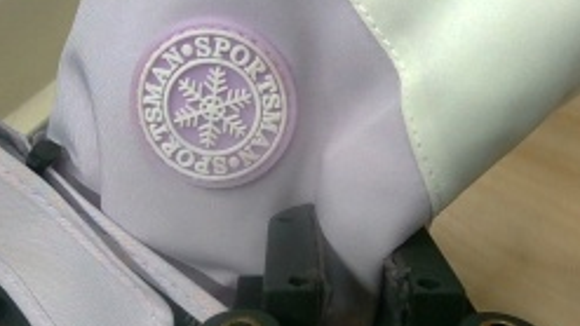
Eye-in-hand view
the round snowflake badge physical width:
3 cm
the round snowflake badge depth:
8 cm
